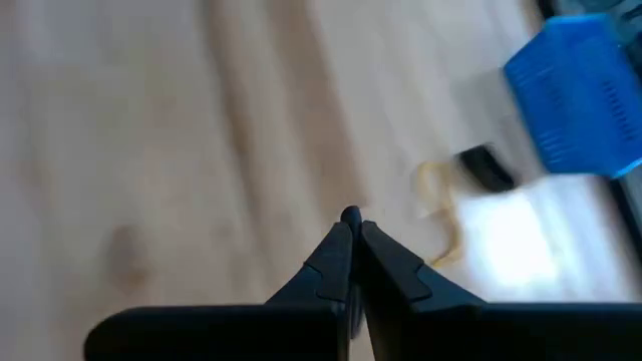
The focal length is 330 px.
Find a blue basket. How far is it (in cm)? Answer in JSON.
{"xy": [572, 76], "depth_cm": 28.4}
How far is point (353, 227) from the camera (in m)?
0.10
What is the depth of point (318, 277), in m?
0.07
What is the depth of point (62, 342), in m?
0.15
